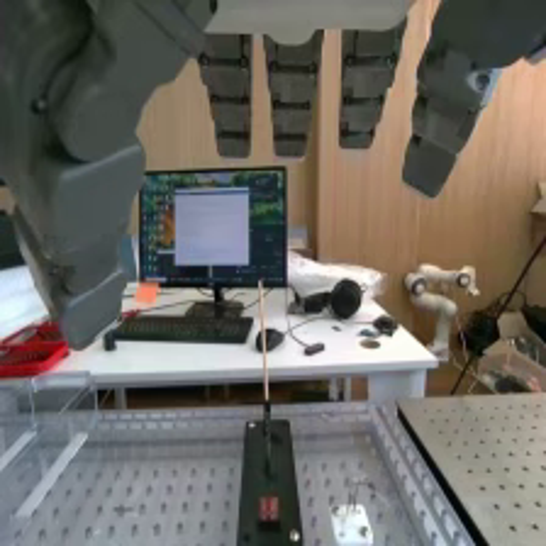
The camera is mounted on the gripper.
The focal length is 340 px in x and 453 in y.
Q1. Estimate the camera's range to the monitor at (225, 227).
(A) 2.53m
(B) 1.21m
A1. B

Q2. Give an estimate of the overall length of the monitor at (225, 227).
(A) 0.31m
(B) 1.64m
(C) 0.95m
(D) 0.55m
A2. D

